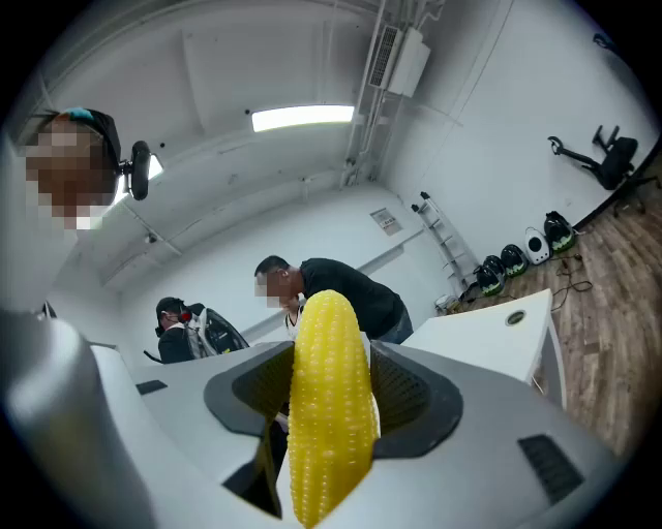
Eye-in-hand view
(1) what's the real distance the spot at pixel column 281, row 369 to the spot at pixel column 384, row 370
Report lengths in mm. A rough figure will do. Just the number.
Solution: 65
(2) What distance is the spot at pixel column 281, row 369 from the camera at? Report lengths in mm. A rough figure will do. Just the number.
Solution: 88
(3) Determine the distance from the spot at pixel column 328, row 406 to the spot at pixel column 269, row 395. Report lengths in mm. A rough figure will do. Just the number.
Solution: 36
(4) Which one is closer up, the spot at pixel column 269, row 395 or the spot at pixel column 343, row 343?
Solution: spot at pixel column 269, row 395
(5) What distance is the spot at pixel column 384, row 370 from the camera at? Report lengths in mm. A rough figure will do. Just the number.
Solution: 83
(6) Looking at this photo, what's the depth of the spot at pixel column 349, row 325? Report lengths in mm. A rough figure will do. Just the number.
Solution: 111
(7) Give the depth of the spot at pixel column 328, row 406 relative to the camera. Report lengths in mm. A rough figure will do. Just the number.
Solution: 74
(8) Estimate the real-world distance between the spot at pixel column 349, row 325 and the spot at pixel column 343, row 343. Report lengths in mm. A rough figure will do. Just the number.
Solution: 14
